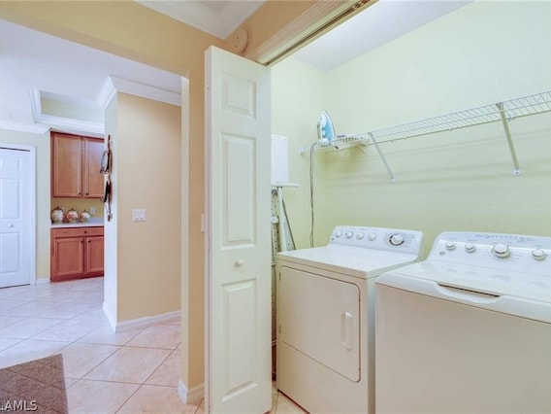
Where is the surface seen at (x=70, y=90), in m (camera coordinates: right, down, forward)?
(-2.13, -1.21, 2.91)

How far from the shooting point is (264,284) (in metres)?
1.61

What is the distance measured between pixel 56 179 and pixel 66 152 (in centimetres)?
46

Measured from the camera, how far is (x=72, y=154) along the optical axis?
4.56 m

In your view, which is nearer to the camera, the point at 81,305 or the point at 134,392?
the point at 134,392

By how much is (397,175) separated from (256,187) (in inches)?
44.0

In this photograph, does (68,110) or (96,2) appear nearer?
(96,2)

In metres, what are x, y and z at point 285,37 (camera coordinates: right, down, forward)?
(0.05, -0.83, 1.36)

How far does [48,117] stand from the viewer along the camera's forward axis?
395 cm

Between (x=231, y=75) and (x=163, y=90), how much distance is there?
5.66ft

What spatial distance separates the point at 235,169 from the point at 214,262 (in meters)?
0.49

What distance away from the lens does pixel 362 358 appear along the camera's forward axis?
131 cm

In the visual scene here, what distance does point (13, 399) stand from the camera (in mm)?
1724

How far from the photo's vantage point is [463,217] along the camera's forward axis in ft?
5.60

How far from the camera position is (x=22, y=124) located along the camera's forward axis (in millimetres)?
4049

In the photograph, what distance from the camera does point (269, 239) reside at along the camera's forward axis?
1629mm

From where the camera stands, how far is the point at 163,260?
117 inches

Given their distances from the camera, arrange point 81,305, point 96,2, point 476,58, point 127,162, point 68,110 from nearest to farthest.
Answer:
point 96,2
point 476,58
point 127,162
point 81,305
point 68,110

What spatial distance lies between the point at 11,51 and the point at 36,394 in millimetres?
2495

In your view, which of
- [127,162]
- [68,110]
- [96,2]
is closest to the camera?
[96,2]

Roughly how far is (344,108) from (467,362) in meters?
1.99

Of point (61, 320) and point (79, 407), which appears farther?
point (61, 320)

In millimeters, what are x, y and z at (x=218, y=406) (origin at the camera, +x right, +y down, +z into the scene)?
(-284, 1000, 1394)
